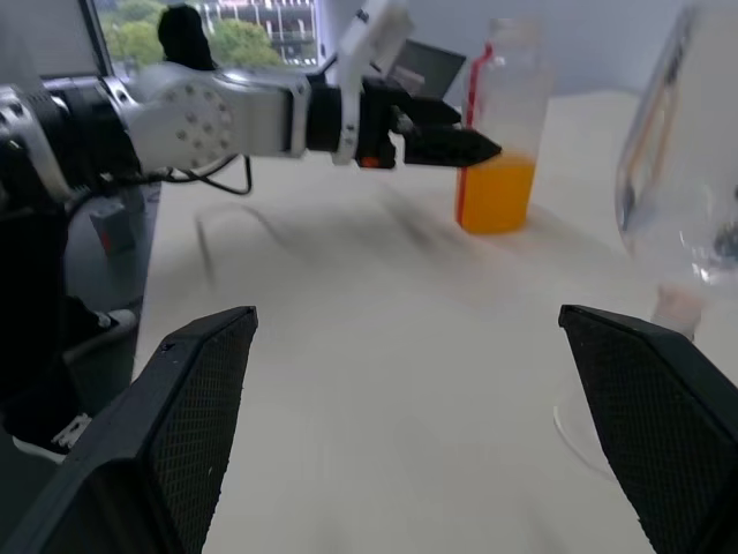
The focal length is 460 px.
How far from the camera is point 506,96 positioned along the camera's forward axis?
0.343m

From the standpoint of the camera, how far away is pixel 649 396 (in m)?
0.073

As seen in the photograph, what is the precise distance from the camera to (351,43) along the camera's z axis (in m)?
0.328

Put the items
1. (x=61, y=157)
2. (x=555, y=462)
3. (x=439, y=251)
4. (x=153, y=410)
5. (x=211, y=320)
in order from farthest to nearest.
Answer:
(x=439, y=251) → (x=61, y=157) → (x=555, y=462) → (x=211, y=320) → (x=153, y=410)

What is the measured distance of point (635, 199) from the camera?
15.2cm

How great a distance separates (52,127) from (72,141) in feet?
0.041

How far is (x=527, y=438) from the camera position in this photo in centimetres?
21.5

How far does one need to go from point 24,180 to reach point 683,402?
0.344m

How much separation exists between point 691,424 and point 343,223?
36.2 centimetres

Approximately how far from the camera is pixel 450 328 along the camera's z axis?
28.6 cm

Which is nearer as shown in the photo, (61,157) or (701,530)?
(701,530)

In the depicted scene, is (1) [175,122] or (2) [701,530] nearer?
(2) [701,530]

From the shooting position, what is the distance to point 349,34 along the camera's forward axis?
331mm

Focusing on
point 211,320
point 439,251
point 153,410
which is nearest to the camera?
point 153,410

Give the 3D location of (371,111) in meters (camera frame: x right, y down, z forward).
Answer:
(0.007, -0.129, 0.348)

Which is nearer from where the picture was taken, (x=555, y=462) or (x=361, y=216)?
(x=555, y=462)

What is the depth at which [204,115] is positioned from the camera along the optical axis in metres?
0.313

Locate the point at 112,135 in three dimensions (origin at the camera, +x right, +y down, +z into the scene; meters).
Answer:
(-0.163, -0.093, 0.292)

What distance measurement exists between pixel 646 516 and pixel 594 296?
0.863 ft

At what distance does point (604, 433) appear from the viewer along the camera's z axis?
86mm

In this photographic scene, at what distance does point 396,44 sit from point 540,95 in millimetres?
119

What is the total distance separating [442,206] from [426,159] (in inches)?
3.92

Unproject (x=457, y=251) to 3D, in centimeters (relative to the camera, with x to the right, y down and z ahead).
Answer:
(7.6, -2.3, 36.7)
